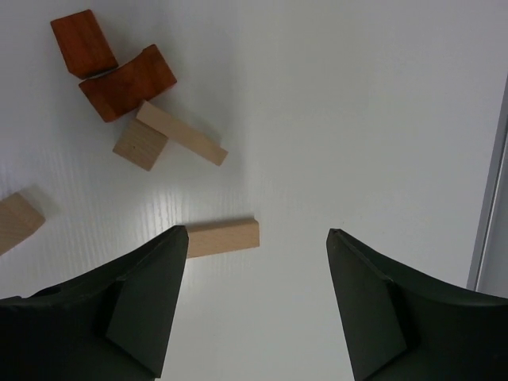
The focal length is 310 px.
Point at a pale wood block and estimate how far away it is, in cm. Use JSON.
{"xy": [223, 237], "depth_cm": 28.3}
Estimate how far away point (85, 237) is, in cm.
25.5
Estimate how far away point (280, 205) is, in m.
0.309
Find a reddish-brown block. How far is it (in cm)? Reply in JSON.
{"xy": [87, 53], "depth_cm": 20.1}
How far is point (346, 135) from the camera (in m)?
0.315
